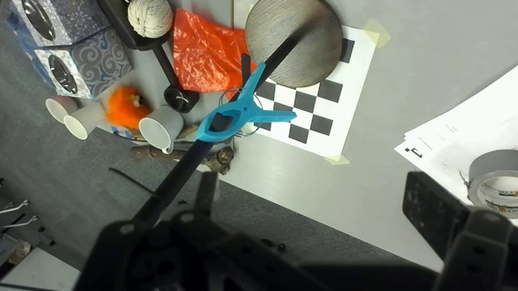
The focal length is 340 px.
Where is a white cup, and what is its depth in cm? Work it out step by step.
Pixel: (161, 125)
Opposite edges: (146, 116), (176, 136)
Span in pixels = √((176 - 146)² + (136 - 116)²) = 36 px
Physical span ≈ 8.2 cm
Depth = focal length · physical span / span in pixels = 340 · 8.2 / 36 = 77.4 cm
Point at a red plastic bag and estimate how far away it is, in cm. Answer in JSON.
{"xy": [209, 45], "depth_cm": 64.9}
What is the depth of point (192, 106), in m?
0.76
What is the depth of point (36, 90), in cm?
280.0
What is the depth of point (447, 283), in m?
0.08
